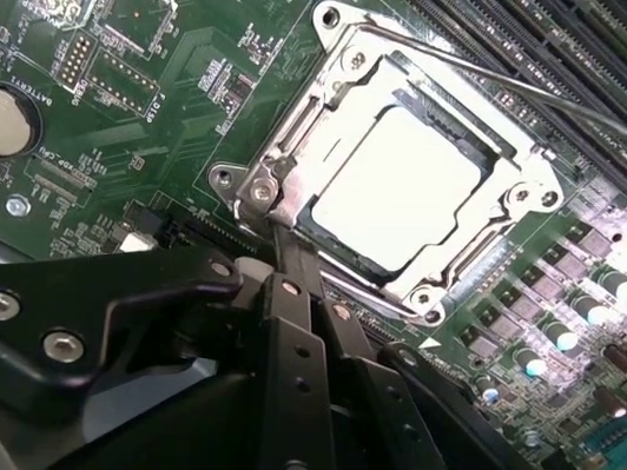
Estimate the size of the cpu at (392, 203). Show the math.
Physical size ≈ 4.4 cm
Endpoints: (356, 251), (443, 137)
Size in the image = √((443 - 356)² + (251 - 137)²) = 143 px
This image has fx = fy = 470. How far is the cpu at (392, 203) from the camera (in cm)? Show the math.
Depth = focal length · physical size / size in the image = 470 · 4.4 / 143 = 14.5 cm
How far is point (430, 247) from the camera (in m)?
0.160
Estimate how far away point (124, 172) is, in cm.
15.5
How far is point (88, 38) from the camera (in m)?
0.137
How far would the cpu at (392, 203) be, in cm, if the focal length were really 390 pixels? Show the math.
Depth = focal length · physical size / size in the image = 390 · 4.4 / 143 = 12.0 cm
